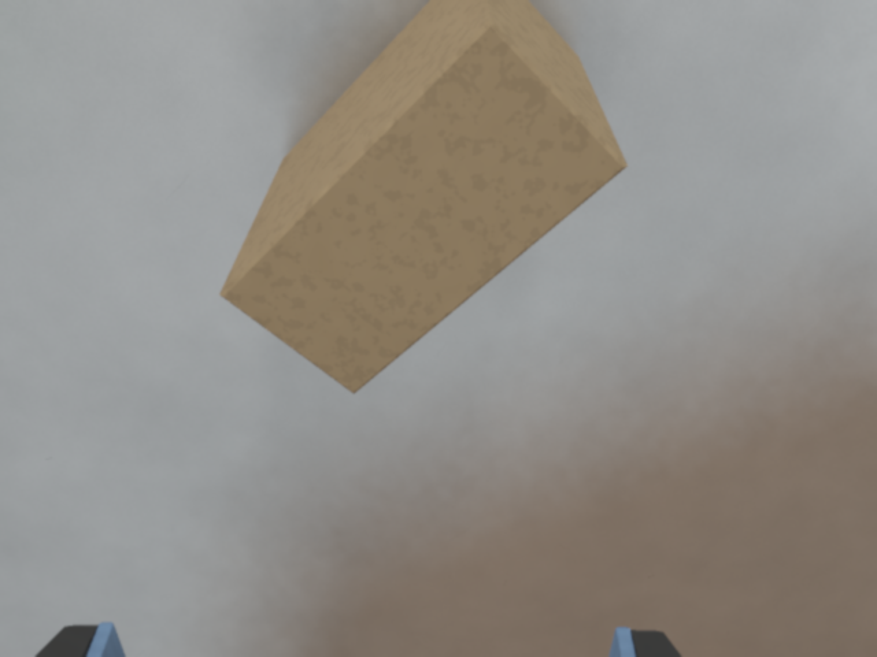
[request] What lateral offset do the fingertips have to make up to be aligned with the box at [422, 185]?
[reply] About 0.3 in to the right, I think.
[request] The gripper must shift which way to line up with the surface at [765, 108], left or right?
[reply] right
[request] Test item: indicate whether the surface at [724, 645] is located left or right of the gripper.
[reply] right
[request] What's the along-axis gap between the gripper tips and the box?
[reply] 2.7 in in the pointing direction.
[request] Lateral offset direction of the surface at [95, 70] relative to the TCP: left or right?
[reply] Left, that's it.
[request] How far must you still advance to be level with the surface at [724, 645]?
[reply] Approximately 5.4 in.
